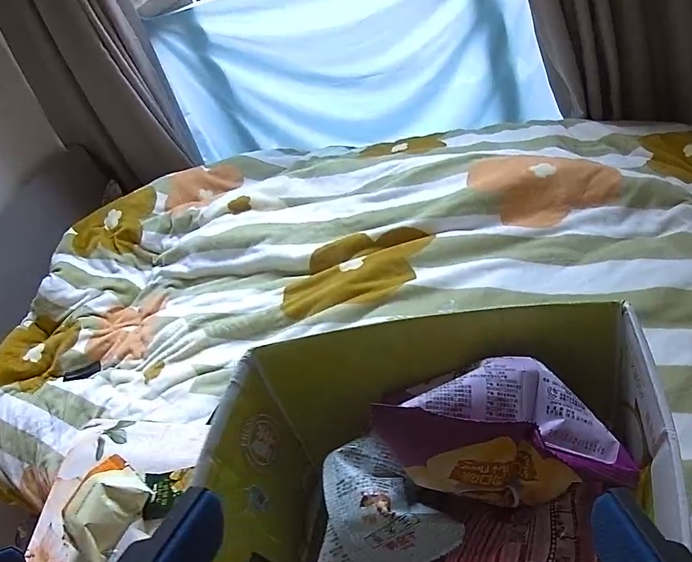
Point to the box, then give the depth in cm. Answer "none" if you can't see it. -> (440, 335), 27.2 cm
Where in the image can you see the purple bag? Answer "none" if you can't see it. -> (507, 447)
